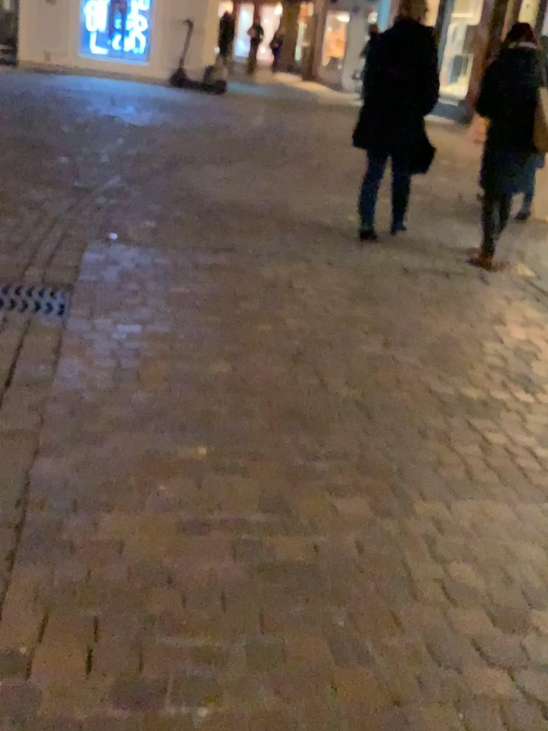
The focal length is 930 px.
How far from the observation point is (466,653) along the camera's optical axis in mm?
2150

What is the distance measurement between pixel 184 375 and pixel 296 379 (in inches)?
17.8

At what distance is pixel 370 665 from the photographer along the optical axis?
2.06 meters

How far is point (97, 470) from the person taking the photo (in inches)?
111

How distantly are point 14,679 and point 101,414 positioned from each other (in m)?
1.39

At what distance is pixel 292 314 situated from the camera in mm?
4522

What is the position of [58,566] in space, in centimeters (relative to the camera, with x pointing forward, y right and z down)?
(232, -54, 51)

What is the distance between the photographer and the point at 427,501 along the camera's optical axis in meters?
2.86

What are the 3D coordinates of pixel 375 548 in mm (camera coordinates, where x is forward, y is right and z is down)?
(2552, 278, 506)

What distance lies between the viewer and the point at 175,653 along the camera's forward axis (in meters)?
2.04

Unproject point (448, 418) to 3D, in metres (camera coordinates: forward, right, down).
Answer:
(3.52, 0.66, 0.20)

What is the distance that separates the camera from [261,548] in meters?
2.50

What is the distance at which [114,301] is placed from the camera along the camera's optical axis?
444 centimetres

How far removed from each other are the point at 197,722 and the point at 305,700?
9.4 inches

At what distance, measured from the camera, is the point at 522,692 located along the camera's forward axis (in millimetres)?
2039
